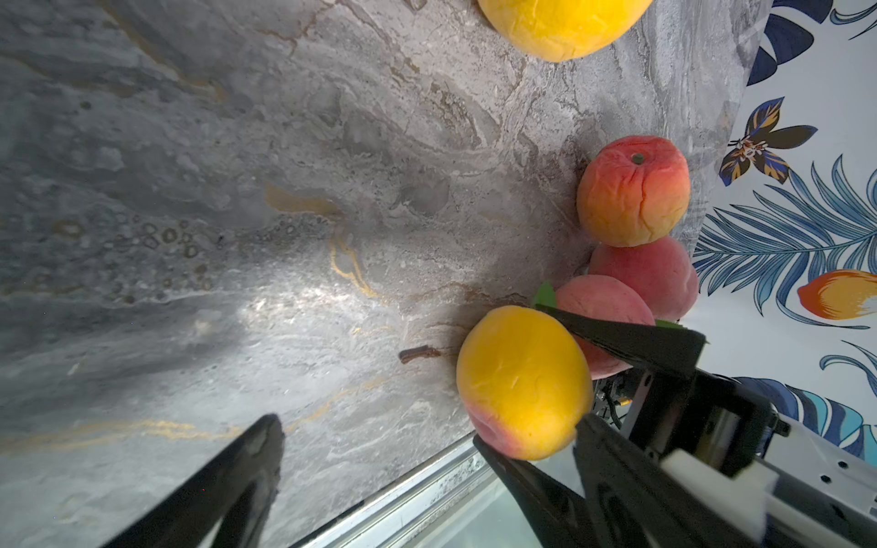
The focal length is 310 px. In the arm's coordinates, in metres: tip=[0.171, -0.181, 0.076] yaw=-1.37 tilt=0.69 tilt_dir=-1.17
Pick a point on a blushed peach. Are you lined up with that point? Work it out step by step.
Blushed peach: pixel (653, 267)
Spot straight below the gripper: (341, 333)
Error right in the picture ≈ 0.218 m
Error up in the picture ≈ -0.003 m
Picture right, in the arm's axes = (cos(yaw), sin(yaw)) = (cos(-1.37), sin(-1.37)) = (0.199, -0.980)
Picture up, in the arm's axes = (-sin(yaw), cos(yaw)) = (0.980, 0.199)
Move = error right × picture right + error up × picture up = 0.218 × (0.199, -0.980) + (-0.003) × (0.980, 0.199) = (0.040, -0.214) m
New position = tip + move = (0.171, -0.181) + (0.040, -0.214) = (0.211, -0.395) m
Length of the move = √(0.040² + (-0.214)²) = 0.218 m
Lined up (within 0.02 m)? 0.218 ≥ 0.02, so no
